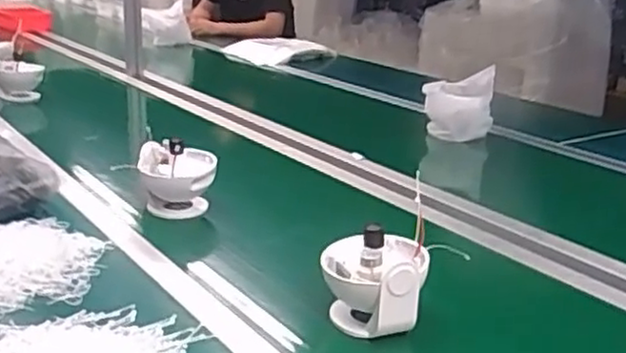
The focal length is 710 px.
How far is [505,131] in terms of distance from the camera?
1.674 metres

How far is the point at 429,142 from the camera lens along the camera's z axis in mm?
1661

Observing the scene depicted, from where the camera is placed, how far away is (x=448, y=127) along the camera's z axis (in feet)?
5.224

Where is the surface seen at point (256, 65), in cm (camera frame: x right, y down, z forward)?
(-20.4, -40.3, 257.7)

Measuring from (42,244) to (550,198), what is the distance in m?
1.117

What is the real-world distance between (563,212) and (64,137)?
3.998 ft

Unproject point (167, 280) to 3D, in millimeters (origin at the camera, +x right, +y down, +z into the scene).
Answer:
(-191, 136, 925)

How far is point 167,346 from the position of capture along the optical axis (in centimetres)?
72.8

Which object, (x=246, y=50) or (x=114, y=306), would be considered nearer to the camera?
(x=114, y=306)

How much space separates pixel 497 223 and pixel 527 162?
539 millimetres

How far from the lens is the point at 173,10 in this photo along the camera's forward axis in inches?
108.79

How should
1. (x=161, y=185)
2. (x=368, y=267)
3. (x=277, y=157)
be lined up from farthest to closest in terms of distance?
(x=277, y=157), (x=161, y=185), (x=368, y=267)

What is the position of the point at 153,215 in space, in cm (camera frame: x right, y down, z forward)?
(-25.3, 6.1, 112.5)

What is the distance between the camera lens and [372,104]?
82.23 inches

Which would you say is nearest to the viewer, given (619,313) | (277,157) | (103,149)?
(619,313)

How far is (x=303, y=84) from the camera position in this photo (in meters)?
2.336

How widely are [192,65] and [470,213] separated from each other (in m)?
1.949

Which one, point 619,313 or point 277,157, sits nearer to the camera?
point 619,313

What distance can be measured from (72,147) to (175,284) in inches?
39.33

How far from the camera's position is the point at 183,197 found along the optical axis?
1.096 metres

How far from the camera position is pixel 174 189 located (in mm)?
1078

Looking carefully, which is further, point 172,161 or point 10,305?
point 172,161

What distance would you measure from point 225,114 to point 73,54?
1184mm
